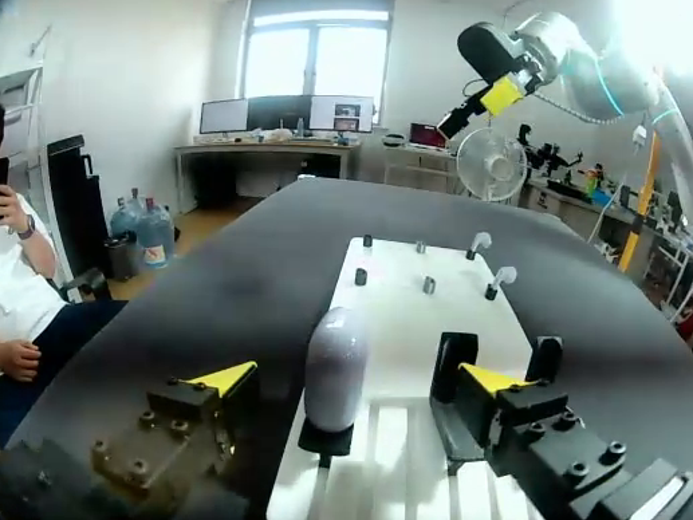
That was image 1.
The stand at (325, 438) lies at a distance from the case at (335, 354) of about 4 centimeters.
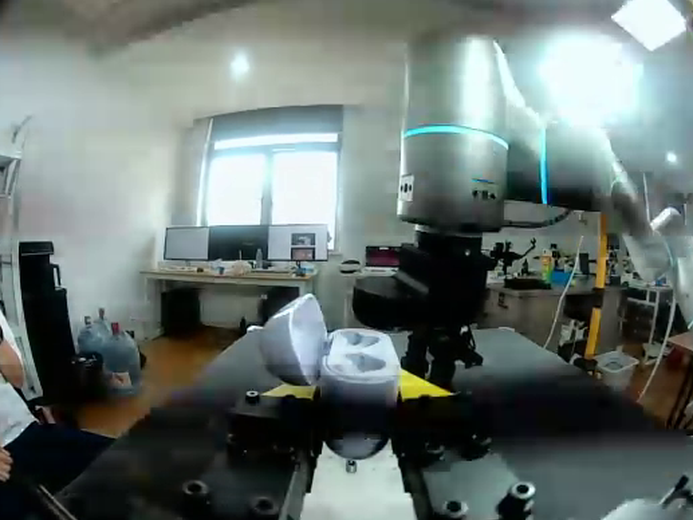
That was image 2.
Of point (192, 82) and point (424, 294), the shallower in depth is point (424, 294).
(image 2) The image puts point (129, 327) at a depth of 200 centimeters.
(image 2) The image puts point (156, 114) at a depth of 216 centimeters.
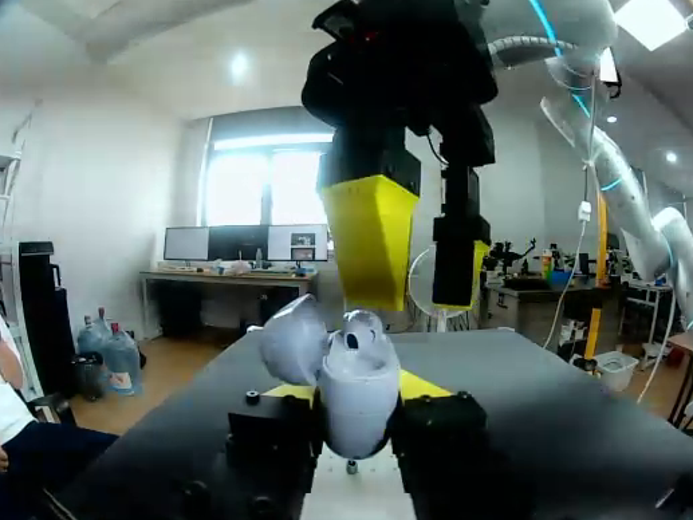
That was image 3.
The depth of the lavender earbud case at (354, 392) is 9 centimeters.
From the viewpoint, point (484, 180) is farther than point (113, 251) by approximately 84 centimeters.
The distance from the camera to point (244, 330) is 280 centimeters.
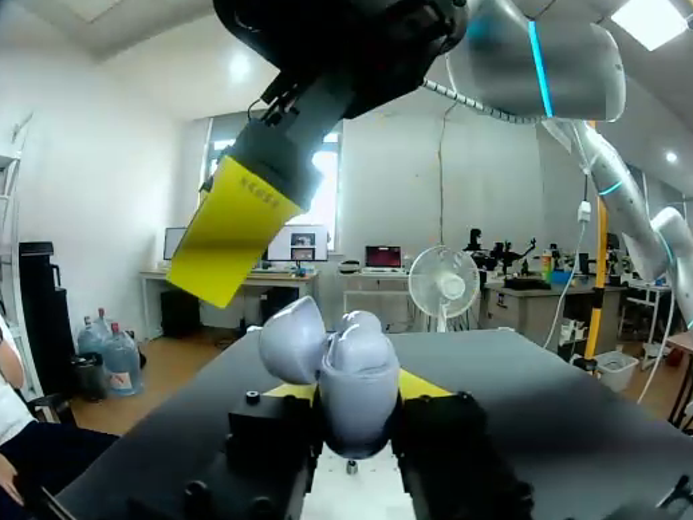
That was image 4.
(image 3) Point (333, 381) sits 9 centimeters from the camera.
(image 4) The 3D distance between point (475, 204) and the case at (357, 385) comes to 302 centimeters.
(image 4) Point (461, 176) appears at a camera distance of 271 centimeters.
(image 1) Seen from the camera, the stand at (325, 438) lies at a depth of 9 centimeters.
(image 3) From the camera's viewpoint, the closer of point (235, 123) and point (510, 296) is point (510, 296).
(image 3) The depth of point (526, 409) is 28 centimeters.
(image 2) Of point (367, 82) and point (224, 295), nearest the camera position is point (367, 82).
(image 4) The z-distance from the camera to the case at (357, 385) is 7 centimeters.
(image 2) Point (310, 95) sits 257 centimeters from the camera.
